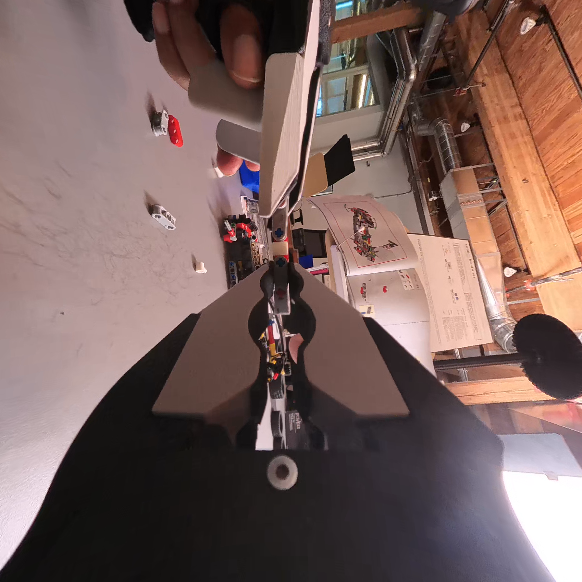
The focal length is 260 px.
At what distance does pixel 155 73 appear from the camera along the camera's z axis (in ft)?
0.694

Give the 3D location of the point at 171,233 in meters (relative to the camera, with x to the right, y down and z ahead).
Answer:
(-0.096, -0.046, 0.204)

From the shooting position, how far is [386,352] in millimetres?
81

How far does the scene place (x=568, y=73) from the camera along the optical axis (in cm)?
255.7

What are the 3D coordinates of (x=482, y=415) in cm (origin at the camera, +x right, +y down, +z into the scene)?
(202.0, 132.0, 284.8)

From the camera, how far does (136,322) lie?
6.01 inches

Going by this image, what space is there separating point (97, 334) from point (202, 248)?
0.150 meters

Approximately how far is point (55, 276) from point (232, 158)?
0.383 feet

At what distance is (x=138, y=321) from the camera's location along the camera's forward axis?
155 millimetres

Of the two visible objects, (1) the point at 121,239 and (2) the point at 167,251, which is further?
(2) the point at 167,251

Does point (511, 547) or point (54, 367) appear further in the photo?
point (54, 367)

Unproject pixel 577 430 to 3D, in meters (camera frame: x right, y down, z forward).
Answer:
(1.920, 0.937, 1.821)

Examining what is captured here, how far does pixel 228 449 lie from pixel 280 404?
22.02 inches

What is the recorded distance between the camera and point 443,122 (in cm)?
349.8

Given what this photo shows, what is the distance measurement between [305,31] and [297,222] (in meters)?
3.424

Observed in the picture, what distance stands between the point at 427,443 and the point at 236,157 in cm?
17.5

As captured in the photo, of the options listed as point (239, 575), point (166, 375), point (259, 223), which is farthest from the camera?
point (259, 223)

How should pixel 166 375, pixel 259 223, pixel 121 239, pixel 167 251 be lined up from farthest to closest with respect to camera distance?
pixel 259 223, pixel 167 251, pixel 121 239, pixel 166 375

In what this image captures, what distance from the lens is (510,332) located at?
273.9cm

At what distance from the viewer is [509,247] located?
3620mm

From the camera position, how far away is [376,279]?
565 millimetres

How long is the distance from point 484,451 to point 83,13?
260 mm

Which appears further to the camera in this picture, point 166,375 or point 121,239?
point 121,239
